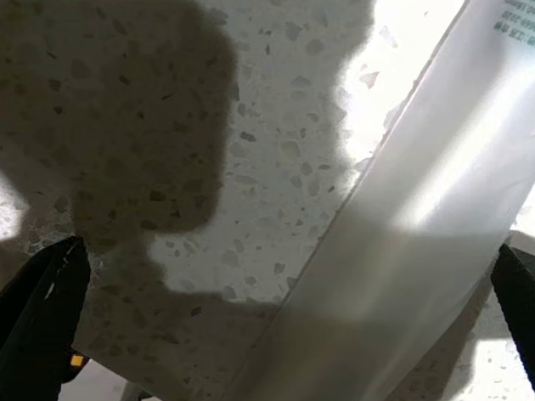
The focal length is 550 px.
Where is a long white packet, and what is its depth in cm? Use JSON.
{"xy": [402, 258], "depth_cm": 12.2}
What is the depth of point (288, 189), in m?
0.13
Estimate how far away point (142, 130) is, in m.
0.12
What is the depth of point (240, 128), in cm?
11.9
